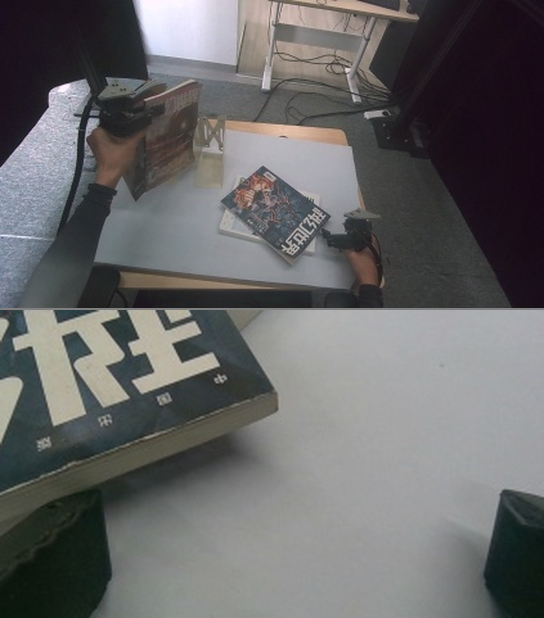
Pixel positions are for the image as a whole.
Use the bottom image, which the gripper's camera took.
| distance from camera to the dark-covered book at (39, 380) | 9 cm |
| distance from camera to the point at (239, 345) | 10 cm |
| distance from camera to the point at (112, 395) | 9 cm |
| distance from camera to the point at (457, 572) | 10 cm |
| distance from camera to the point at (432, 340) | 13 cm |
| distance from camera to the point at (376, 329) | 14 cm |
